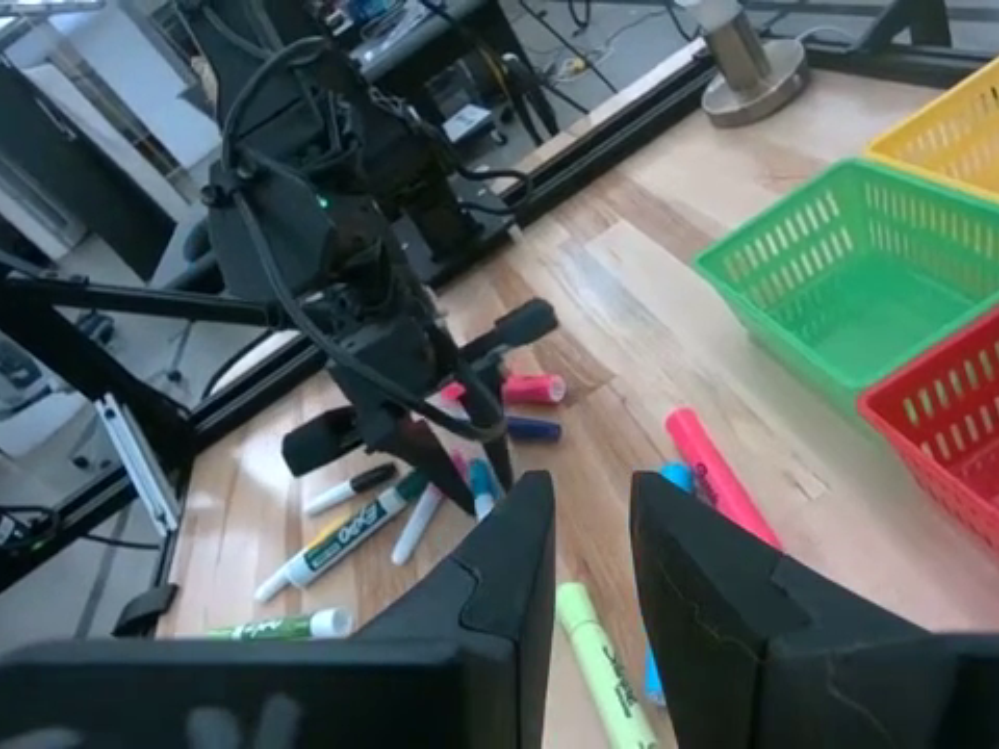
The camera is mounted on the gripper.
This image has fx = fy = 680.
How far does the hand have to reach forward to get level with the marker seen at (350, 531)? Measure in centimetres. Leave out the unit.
29.7
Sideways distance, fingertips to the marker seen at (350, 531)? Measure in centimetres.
13.1 left
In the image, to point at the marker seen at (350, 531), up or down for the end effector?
down
